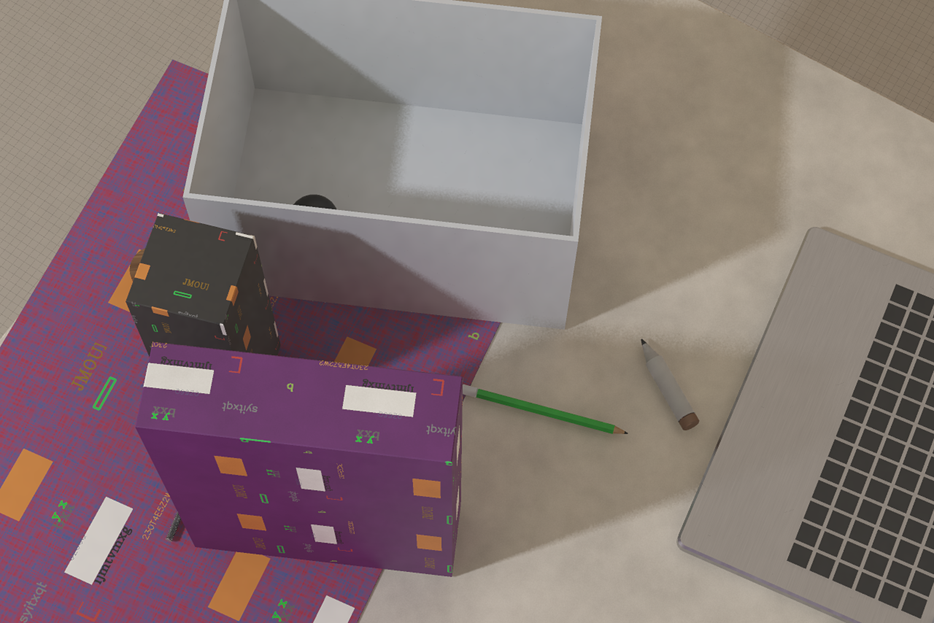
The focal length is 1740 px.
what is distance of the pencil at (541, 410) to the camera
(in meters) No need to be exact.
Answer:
1.4
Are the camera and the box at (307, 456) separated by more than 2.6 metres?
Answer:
Nope
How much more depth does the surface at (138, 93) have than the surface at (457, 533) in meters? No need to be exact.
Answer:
1.1
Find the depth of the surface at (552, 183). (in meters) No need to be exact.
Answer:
1.5
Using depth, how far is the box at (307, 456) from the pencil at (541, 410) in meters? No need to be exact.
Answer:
0.3
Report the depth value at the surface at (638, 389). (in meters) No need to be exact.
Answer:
1.4
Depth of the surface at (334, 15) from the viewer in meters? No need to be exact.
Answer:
1.4
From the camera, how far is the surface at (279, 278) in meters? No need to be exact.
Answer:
1.4
